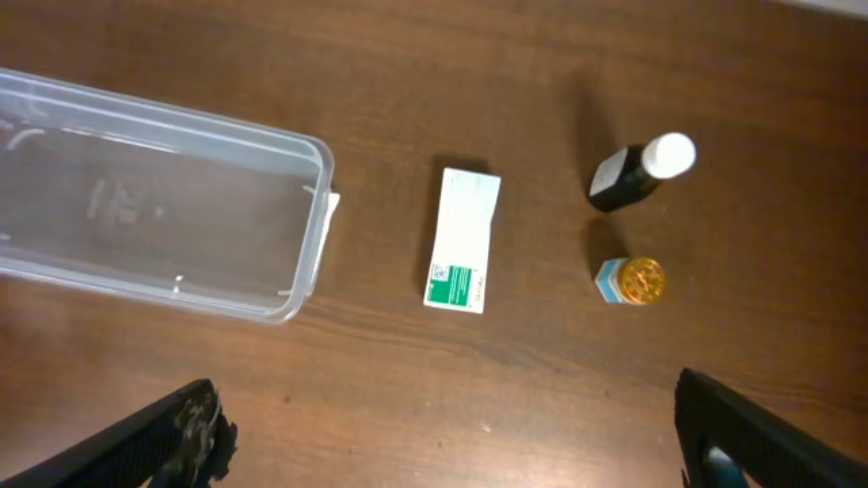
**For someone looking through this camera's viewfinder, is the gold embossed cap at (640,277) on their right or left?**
Right

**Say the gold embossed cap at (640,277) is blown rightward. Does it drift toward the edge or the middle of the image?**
The edge

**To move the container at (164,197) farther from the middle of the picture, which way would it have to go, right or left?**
Left

